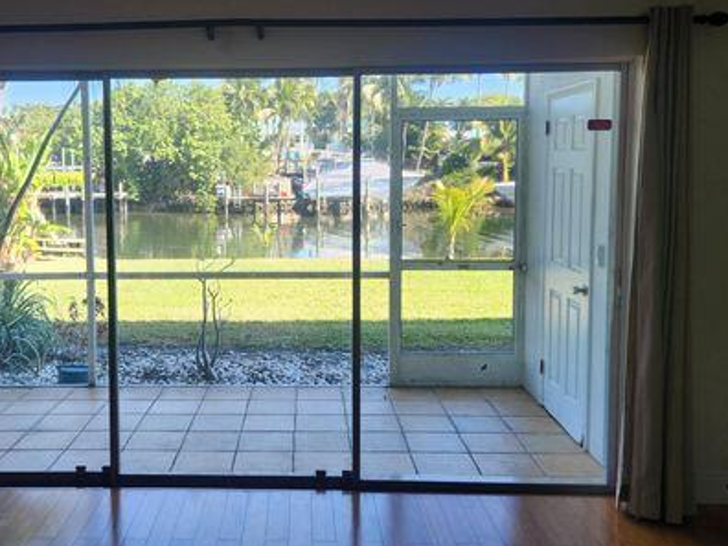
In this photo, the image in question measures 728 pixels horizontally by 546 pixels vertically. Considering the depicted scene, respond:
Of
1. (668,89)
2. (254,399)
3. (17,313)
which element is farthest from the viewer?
(254,399)

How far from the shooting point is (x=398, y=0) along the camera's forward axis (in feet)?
9.89

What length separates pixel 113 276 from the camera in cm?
320

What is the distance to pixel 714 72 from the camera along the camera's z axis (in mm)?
3128

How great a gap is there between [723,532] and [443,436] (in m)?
1.37

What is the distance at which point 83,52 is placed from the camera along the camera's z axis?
2.93 meters

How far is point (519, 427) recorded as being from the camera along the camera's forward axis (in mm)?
4249

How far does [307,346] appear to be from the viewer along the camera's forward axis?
4.31m

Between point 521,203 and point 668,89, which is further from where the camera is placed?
point 521,203

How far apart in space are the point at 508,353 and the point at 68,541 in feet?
10.4

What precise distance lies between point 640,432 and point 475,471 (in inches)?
32.1

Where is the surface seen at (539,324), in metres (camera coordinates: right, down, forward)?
(1.12, 0.32, 4.70)

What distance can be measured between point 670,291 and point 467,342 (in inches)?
81.4

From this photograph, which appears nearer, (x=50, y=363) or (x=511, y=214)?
(x=50, y=363)

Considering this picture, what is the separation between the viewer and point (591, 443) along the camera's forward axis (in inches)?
152

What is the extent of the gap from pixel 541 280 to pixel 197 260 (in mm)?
2210

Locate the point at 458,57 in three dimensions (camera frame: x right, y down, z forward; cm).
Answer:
(41, -95, 307)

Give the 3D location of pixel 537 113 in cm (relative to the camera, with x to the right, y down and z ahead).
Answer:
(112, -105, 464)

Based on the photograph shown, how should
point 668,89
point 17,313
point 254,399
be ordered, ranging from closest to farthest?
1. point 668,89
2. point 17,313
3. point 254,399

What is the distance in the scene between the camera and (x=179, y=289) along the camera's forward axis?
13.0ft

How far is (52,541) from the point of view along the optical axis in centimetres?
274

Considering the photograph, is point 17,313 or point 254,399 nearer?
point 17,313

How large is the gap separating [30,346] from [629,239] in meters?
3.04
